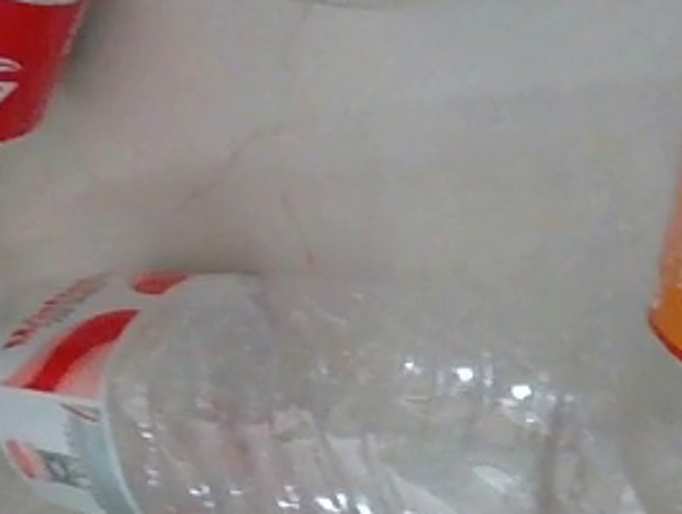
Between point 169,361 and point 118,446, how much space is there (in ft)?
0.082

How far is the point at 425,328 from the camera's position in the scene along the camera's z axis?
9.75 inches

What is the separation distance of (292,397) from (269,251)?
72mm

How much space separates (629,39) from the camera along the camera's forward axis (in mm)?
210

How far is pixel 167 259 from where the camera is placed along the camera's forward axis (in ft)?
0.987

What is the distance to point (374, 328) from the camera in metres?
0.252

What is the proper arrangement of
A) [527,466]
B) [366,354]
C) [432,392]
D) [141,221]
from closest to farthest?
[527,466] < [432,392] < [366,354] < [141,221]

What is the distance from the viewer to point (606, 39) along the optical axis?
213 mm

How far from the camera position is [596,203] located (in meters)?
0.222

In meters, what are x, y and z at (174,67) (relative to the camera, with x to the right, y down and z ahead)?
(-0.045, -0.050, 0.279)

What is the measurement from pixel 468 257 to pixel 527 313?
20mm

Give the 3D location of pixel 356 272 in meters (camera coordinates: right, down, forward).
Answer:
(0.004, 0.004, 0.263)

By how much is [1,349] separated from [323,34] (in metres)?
0.116

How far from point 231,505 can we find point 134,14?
0.139m

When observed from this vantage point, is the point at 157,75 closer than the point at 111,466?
No

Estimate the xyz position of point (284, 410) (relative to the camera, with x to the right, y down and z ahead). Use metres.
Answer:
(-0.012, 0.033, 0.211)

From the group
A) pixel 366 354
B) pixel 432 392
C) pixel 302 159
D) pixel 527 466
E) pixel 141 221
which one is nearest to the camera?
pixel 527 466

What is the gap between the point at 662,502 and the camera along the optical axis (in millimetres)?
173

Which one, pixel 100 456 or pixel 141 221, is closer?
pixel 100 456

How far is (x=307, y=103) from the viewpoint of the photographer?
0.259m

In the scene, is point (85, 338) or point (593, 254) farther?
point (85, 338)

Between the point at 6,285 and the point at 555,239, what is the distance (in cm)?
20.3

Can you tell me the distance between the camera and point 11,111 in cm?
27.2
